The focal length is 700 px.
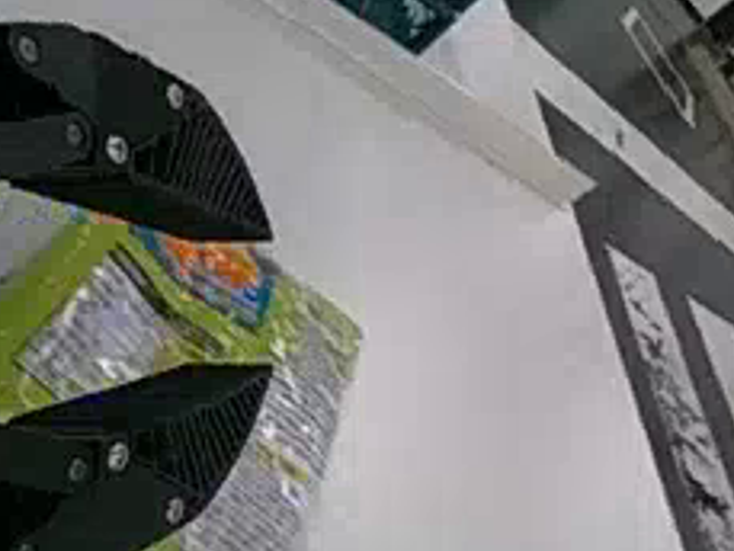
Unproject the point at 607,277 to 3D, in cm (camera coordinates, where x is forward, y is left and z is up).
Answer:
(271.4, -97.5, -0.5)

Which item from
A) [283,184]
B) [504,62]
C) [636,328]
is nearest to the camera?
[283,184]

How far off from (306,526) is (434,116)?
0.41 m

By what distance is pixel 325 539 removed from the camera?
345 millimetres

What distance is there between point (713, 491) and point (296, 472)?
252.3cm

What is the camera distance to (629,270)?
9.596ft

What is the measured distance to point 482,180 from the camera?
25.79 inches

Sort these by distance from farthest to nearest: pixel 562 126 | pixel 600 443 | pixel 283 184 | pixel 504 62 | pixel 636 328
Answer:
pixel 562 126
pixel 636 328
pixel 504 62
pixel 600 443
pixel 283 184

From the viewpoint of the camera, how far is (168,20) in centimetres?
47.7

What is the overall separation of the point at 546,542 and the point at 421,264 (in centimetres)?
21.5

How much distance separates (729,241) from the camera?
444.8cm

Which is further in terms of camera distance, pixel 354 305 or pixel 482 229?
pixel 482 229

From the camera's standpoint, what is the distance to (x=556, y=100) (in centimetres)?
338.7

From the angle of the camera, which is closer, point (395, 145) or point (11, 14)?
point (11, 14)

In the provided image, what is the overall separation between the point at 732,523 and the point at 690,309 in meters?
1.16

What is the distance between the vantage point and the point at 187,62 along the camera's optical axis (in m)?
0.47

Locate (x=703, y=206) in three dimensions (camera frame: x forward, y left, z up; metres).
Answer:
(4.481, -2.300, 0.480)

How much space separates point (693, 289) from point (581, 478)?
10.786ft

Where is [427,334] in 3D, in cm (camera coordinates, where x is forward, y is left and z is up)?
(47.9, -4.3, -4.1)

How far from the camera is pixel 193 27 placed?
491 mm

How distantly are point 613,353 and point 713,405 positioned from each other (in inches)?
99.72

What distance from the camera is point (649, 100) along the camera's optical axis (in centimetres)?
491.5

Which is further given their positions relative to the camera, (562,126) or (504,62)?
(562,126)
